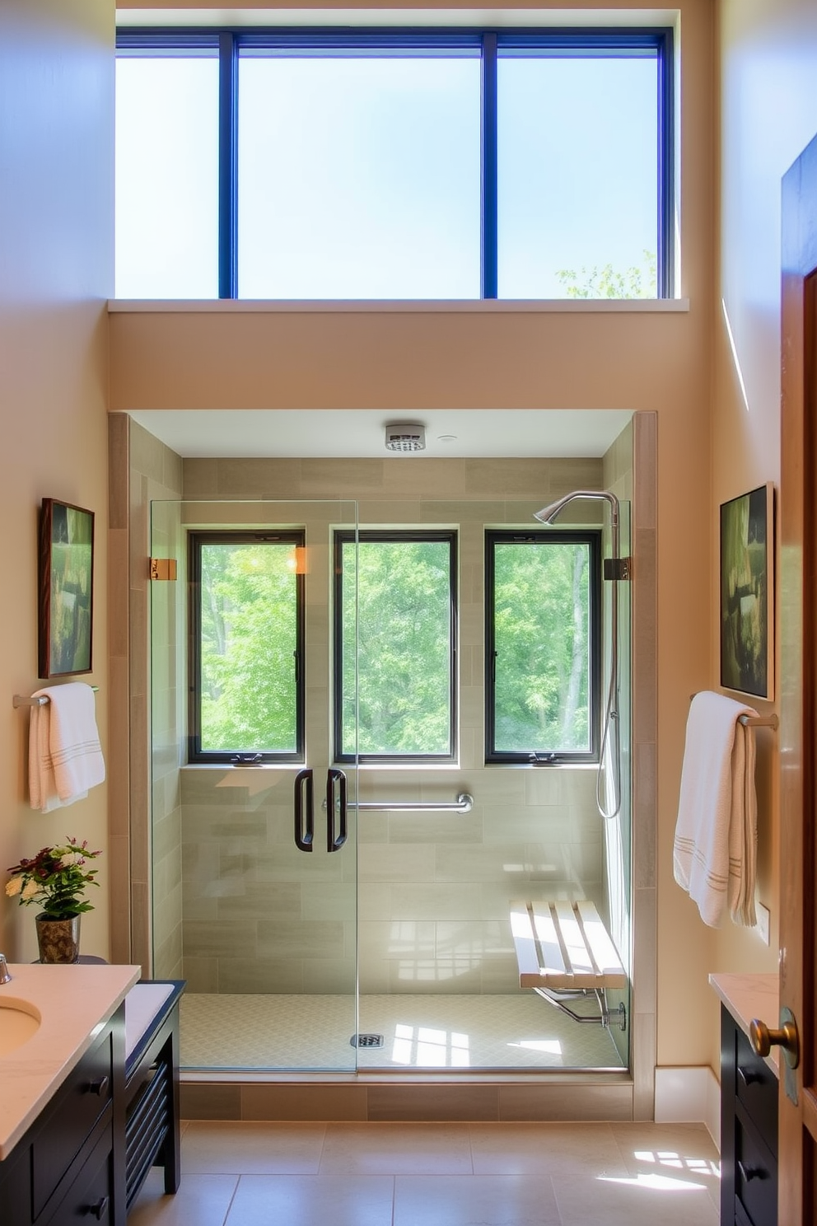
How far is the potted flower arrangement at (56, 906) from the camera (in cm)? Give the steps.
Edge pixels: (68, 838), (68, 963)
Actual span ≈ 30.3 cm
Apparent span = 963 − 838 = 125 px
Focal length ≈ 820 px
Distance from the camera = focal length × actual span ÷ apparent span = 820 × 30.3 ÷ 125 = 198.8 cm
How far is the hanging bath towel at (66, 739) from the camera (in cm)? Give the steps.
Edge pixels: (66, 682), (66, 806)
Actual span ≈ 31.2 cm
Apparent span = 806 − 682 = 124 px
Distance from the camera = focal length × actual span ÷ apparent span = 820 × 31.2 ÷ 124 = 206.3 cm
